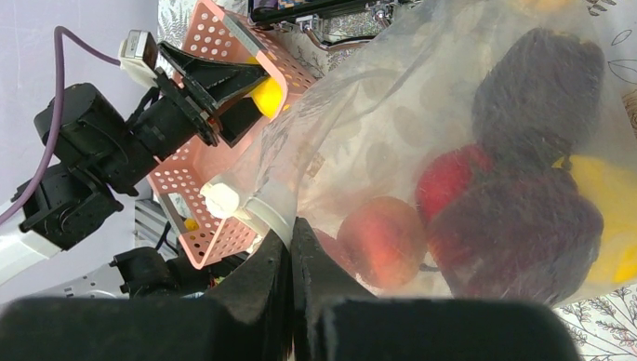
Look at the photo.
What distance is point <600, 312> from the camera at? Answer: About 30.1 centimeters
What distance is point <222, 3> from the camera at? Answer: About 58.4 centimeters
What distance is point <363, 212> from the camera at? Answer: About 16.8 centimeters
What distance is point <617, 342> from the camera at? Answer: About 29.6 centimeters
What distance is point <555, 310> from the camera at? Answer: About 31.9 centimeters
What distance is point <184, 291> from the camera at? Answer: About 59.1 centimeters
